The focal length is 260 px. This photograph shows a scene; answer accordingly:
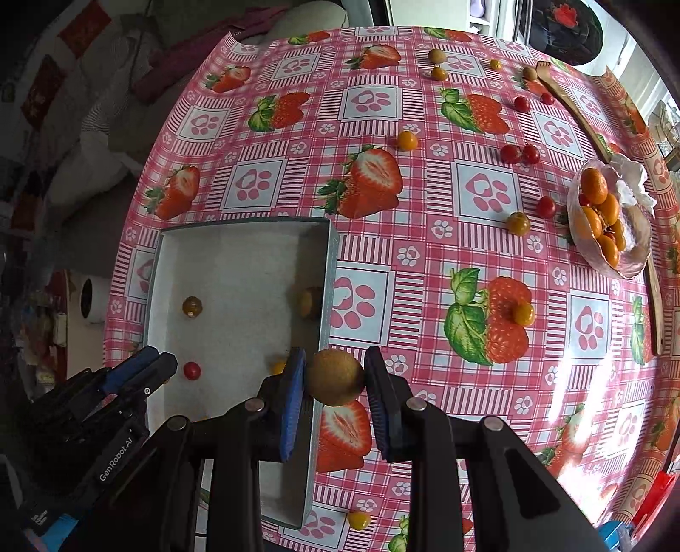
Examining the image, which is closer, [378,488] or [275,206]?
[378,488]

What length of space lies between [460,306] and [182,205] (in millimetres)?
348

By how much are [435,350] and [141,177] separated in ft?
1.290

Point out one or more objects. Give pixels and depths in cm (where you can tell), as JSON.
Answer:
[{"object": "round brown fruit", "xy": [335, 377], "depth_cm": 10.8}, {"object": "wooden utensil", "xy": [569, 99]}, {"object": "box", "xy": [238, 263], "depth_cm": 25.7}, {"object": "shell-shaped dish", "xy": [637, 250]}, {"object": "strawberry tablecloth", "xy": [425, 204], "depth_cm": 22.6}]

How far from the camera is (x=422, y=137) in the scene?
23.7cm

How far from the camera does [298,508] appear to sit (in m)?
0.200

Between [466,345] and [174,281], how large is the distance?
0.322 m

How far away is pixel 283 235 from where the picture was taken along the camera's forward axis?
249 millimetres

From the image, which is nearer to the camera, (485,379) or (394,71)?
(485,379)

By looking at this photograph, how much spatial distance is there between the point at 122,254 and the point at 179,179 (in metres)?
0.132

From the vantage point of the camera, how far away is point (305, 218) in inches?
8.38

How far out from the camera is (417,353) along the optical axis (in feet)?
0.683

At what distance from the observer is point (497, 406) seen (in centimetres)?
18.2

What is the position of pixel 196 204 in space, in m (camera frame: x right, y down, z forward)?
(-0.177, -0.110, 0.293)

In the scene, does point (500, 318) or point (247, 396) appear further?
point (247, 396)

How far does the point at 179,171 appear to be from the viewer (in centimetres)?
30.0

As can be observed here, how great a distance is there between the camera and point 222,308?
9.98 inches

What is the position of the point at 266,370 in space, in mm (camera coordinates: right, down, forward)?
(-63, 76, 231)
